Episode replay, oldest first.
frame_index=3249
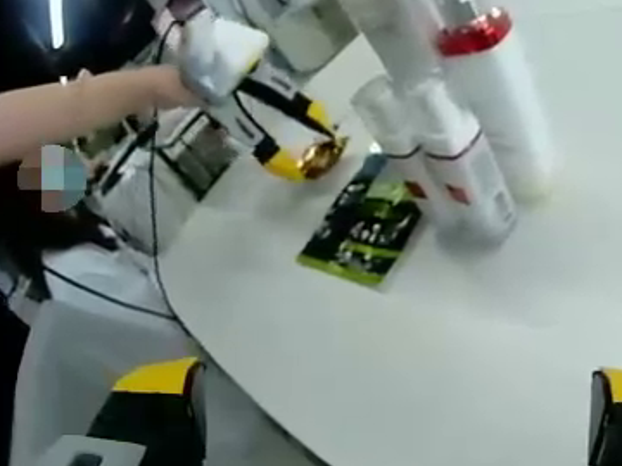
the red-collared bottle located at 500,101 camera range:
168 mm.
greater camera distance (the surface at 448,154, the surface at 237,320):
The surface at 237,320.
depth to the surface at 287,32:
3505 mm.
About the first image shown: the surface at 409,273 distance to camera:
255 mm.
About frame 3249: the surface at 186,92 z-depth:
345 mm.
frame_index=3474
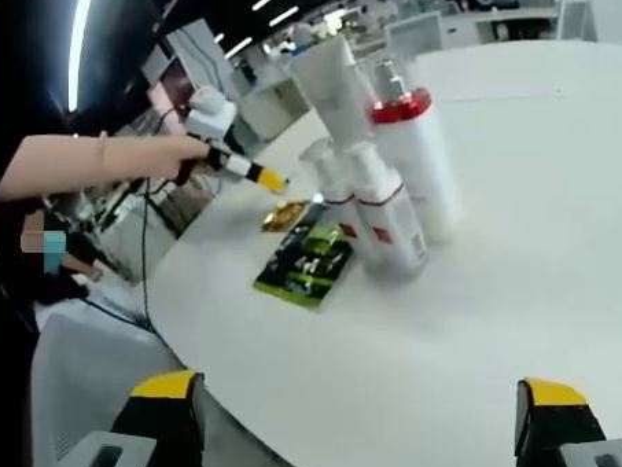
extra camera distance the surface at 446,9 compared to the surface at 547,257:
2700 mm.
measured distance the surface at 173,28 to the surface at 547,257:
5379 mm.
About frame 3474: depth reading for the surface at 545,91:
338 mm.
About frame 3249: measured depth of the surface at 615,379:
64 mm.
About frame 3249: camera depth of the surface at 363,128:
447 mm.
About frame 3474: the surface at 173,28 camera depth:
3488 mm.
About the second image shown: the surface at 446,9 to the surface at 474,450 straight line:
4684 mm.
